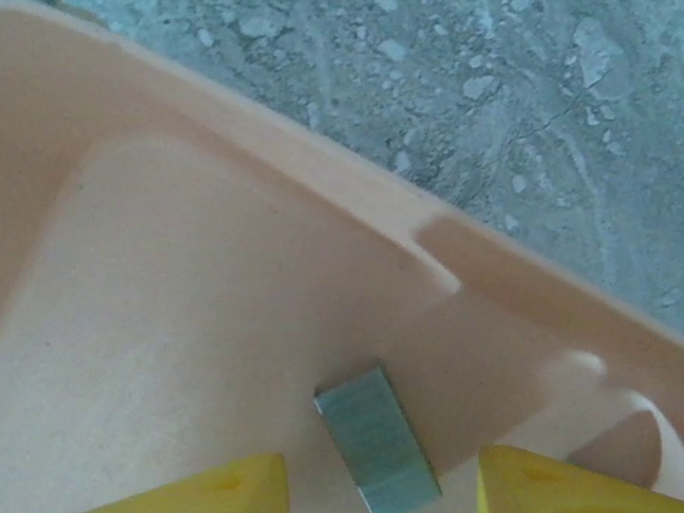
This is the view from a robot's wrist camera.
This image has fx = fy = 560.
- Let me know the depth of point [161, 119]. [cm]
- Around 9.4 cm.
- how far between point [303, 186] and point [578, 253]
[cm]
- Around 5.0 cm.
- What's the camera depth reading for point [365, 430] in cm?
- Around 10.0 cm.
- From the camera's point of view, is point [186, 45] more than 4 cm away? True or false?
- True.
